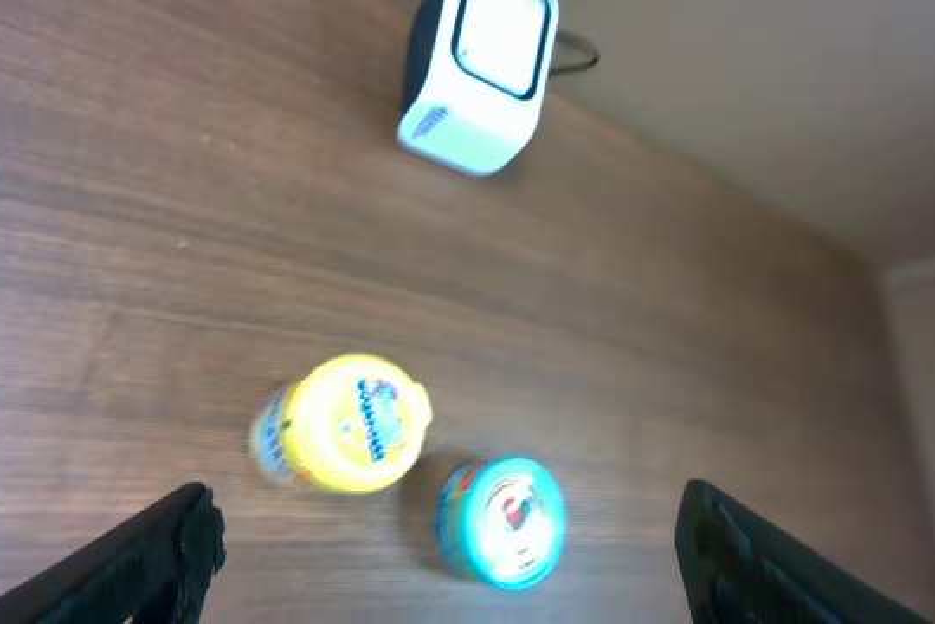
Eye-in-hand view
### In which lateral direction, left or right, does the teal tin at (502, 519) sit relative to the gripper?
right

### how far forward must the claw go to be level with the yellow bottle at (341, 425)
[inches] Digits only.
4.3

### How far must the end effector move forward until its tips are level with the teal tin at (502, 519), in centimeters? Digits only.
16.3

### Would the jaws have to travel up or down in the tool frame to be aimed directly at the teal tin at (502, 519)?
down

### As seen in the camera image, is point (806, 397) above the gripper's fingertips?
yes

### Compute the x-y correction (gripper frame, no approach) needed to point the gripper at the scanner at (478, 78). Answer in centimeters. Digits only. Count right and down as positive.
+1.9, -4.9

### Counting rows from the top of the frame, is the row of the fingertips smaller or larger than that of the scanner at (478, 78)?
larger

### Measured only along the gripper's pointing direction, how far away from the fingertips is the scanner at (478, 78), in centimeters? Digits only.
32.2

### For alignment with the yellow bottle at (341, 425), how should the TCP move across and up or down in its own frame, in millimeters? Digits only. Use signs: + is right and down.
-42, +65

